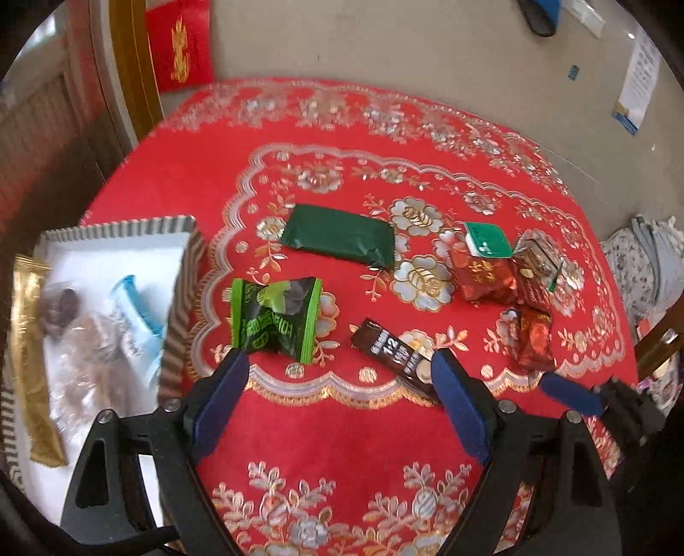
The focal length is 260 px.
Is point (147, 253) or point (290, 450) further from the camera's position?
point (147, 253)

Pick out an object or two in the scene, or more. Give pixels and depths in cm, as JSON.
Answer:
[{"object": "tray", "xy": [128, 227], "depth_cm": 16.8}, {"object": "flat packet", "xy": [340, 240], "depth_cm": 21.6}, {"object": "table", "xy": [334, 428], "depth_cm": 15.4}, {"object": "candy", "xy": [276, 319], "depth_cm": 15.4}, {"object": "striped box", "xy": [180, 300], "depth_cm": 15.3}, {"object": "stick sachet", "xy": [398, 359], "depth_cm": 17.2}]

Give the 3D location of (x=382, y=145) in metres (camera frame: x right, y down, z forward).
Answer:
(0.058, -0.184, 0.317)

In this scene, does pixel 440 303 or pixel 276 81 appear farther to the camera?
pixel 276 81

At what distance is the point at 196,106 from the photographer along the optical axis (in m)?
0.344

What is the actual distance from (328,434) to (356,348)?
2.50 inches

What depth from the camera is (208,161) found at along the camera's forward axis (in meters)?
0.264

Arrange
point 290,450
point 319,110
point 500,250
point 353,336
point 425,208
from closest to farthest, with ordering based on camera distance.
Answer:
point 290,450, point 353,336, point 500,250, point 425,208, point 319,110

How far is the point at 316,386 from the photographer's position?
6.54 inches

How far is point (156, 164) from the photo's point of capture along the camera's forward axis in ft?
0.846

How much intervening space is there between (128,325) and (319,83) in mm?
534

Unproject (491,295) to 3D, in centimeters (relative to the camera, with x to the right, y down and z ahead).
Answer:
(13.6, 1.2, 20.7)

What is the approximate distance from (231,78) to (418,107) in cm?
41.6

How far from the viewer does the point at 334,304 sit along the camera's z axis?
197mm

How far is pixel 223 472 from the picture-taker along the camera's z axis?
12.7 centimetres

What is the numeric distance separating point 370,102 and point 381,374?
1.478 feet

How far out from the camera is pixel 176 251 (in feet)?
0.633

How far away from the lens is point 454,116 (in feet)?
1.426
